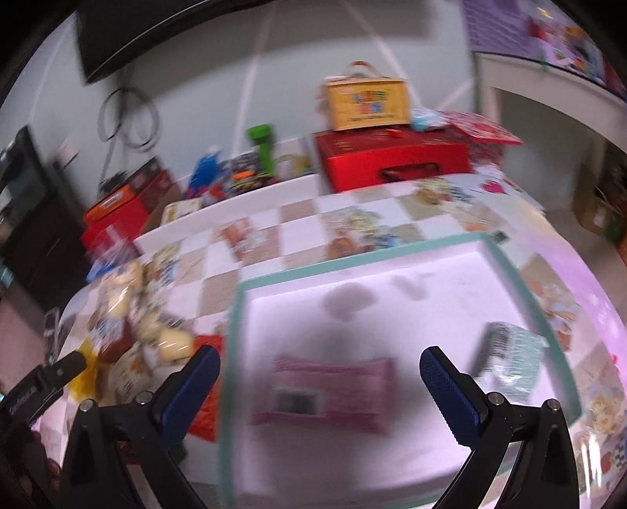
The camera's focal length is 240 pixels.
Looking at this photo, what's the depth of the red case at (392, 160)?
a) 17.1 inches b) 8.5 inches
a)
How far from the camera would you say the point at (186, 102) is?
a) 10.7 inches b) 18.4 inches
b)
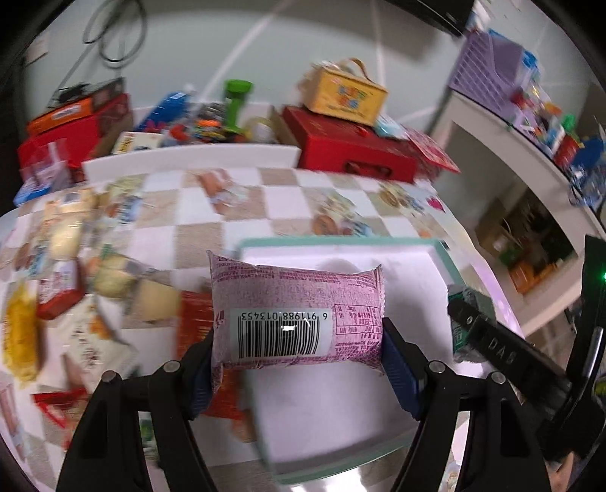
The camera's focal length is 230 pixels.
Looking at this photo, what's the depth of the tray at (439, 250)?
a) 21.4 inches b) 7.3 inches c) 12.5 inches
c)
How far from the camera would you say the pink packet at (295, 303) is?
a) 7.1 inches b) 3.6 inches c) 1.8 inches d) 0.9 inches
b)
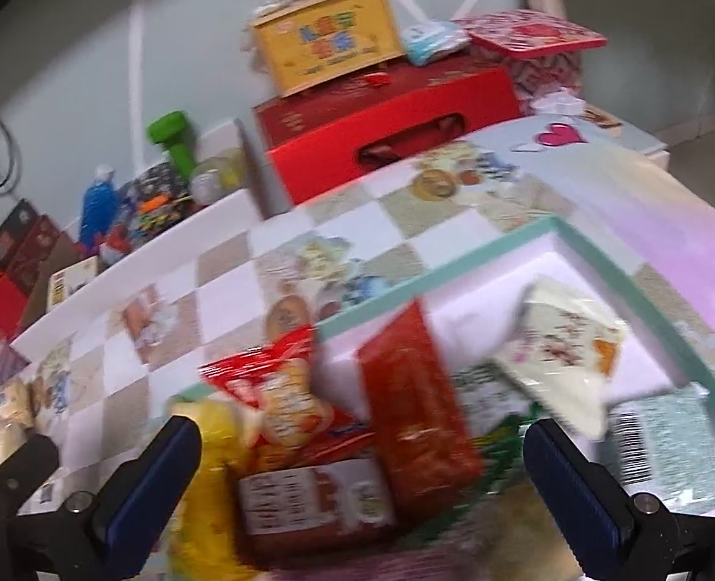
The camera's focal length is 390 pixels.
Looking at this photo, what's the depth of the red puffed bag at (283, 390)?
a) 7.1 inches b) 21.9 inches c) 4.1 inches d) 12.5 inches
a)
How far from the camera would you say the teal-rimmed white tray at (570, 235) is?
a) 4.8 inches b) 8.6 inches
b)
